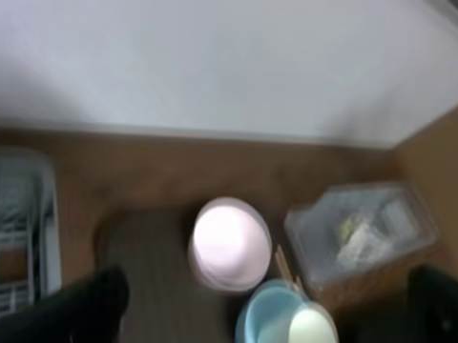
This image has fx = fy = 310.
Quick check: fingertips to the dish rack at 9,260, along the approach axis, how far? 16.4 cm
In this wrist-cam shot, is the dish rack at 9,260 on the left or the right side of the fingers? Left
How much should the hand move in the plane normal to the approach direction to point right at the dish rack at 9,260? Left by 25.5 cm and down by 14.2 cm
